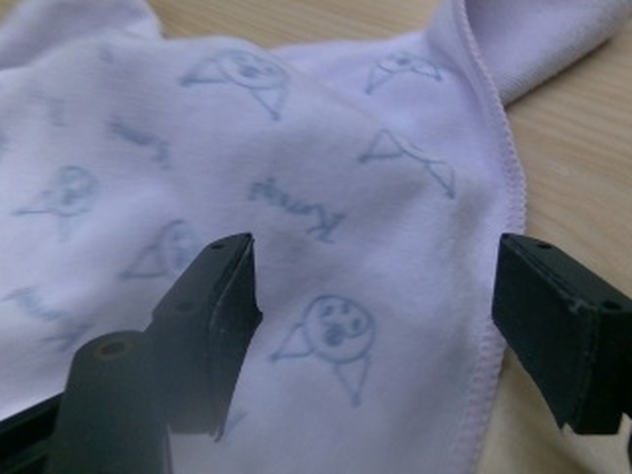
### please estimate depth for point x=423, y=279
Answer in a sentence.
Point x=423, y=279 has a depth from the camera of 0.102 metres.

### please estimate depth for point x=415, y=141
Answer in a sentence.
Point x=415, y=141 has a depth from the camera of 0.146 metres.

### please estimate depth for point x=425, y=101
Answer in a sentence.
Point x=425, y=101 has a depth from the camera of 0.155 metres.

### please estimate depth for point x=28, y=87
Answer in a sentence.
Point x=28, y=87 has a depth from the camera of 0.169 metres.

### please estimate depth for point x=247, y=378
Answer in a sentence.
Point x=247, y=378 has a depth from the camera of 0.100 metres.

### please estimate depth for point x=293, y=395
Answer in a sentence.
Point x=293, y=395 has a depth from the camera of 0.096 metres.

